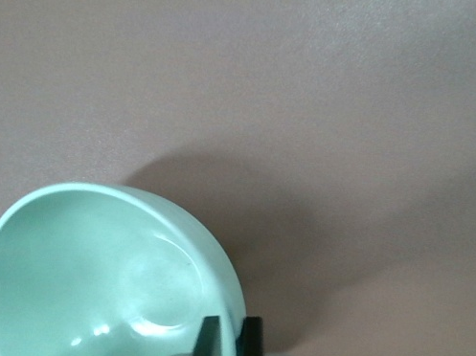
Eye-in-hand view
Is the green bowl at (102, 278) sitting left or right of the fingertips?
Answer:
left
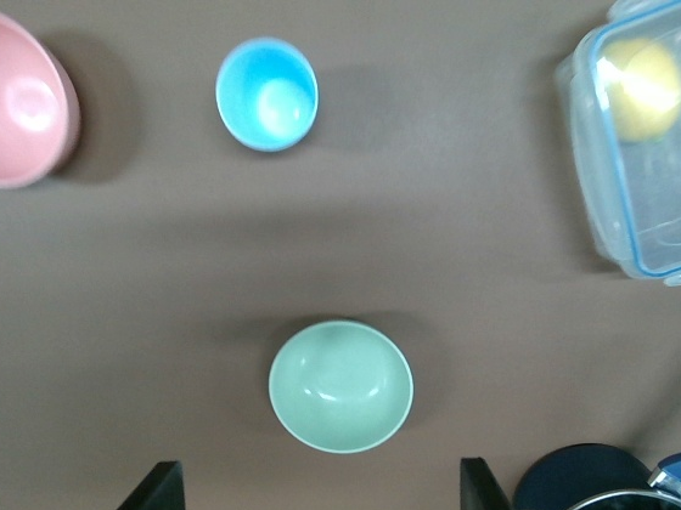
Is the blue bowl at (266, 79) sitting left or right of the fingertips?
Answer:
left
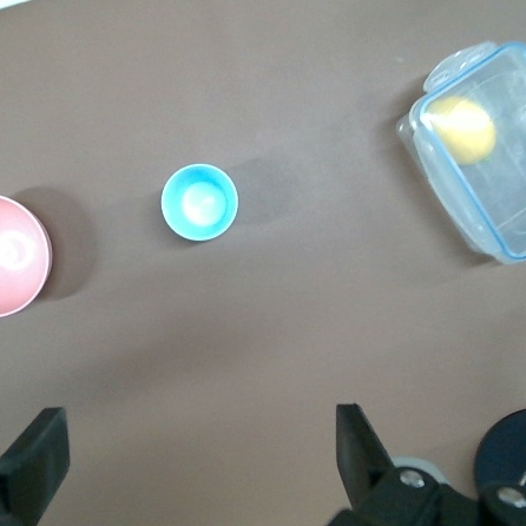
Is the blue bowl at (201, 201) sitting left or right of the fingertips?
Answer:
left
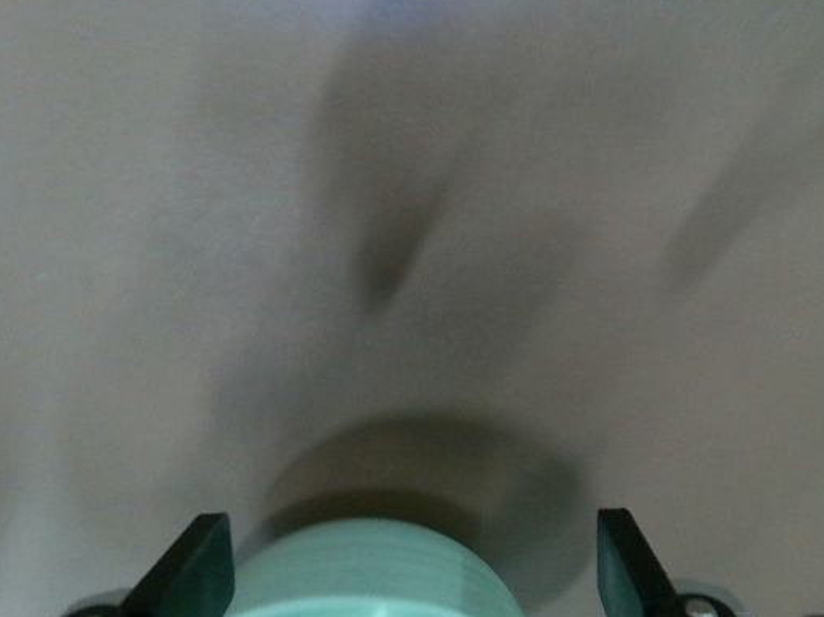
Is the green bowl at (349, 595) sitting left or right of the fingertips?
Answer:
left
